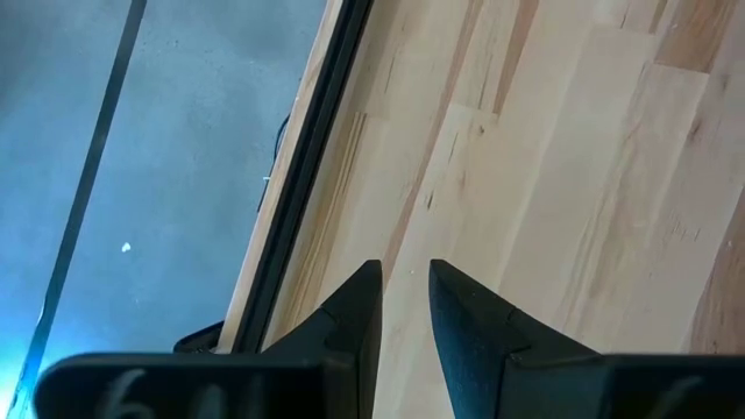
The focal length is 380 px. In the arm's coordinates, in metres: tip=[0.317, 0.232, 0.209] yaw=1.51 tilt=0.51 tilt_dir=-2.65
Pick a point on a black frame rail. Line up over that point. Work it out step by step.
Black frame rail: at (305, 175)
Where the gripper would land: (463, 255)
Gap right in the picture ≈ -0.141 m
Gap up in the picture ≈ 0.075 m
Picture right, in the arm's axes = (cos(yaw), sin(yaw)) = (cos(1.51), sin(1.51)) = (0.061, 0.998)
Picture up, in the arm's axes = (-sin(yaw), cos(yaw)) = (-0.998, 0.061)
Move = gap right * picture right + gap up * picture up = -0.141 * (0.061, 0.998) + 0.075 * (-0.998, 0.061) = (-0.083, -0.136) m
Goal = tip + move = (0.317, 0.232) + (-0.083, -0.136) = (0.234, 0.096) m
Distance to move = sqrt((-0.083)^2 + (-0.136)^2) = 0.159 m
Already lined up (within 0.02 m)? 0.159 >= 0.02, so no
